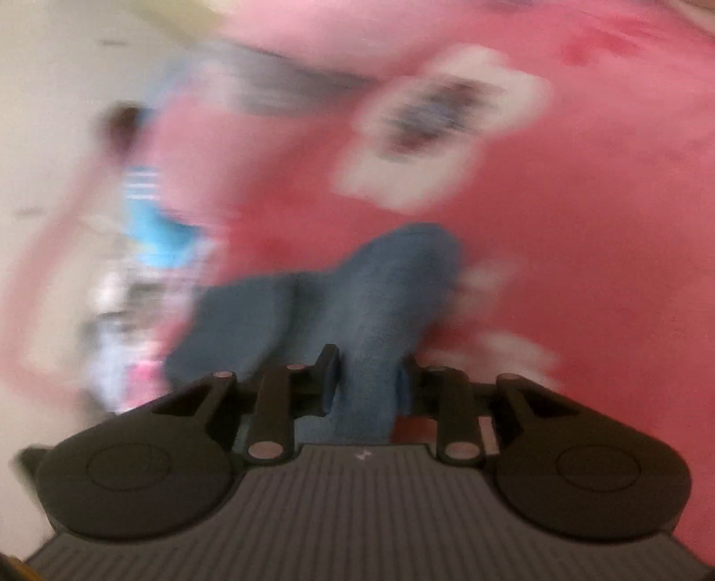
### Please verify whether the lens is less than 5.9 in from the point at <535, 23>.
No

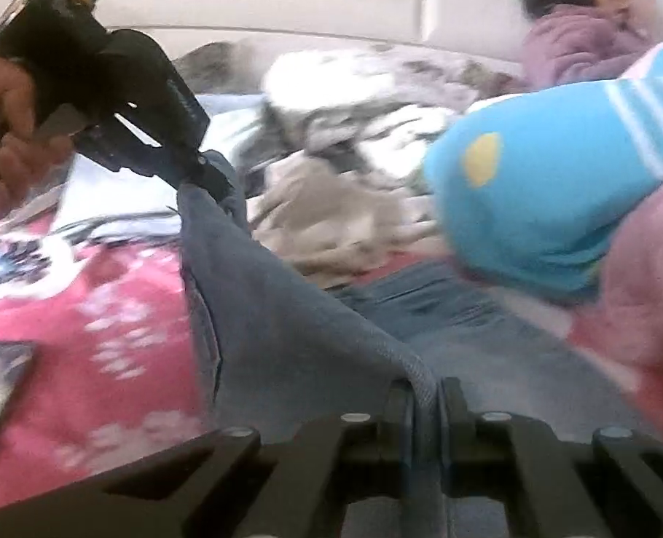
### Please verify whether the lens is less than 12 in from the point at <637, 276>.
No

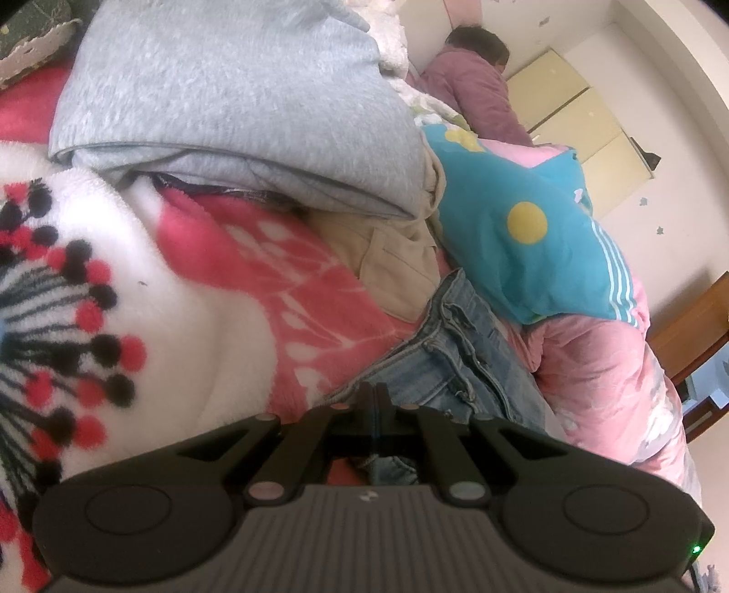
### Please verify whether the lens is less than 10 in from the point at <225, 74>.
Yes

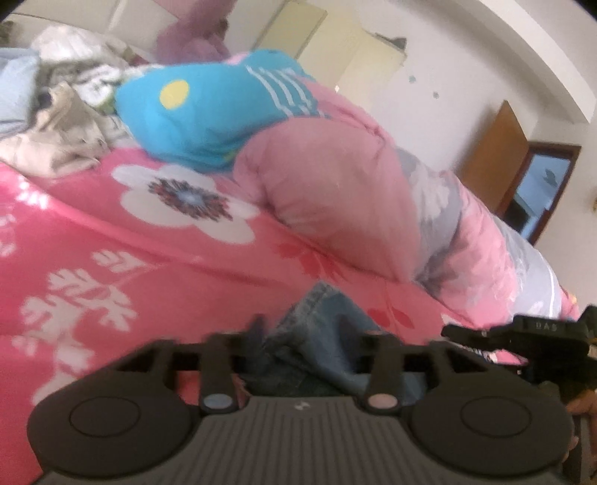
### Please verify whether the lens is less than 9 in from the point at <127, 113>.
No

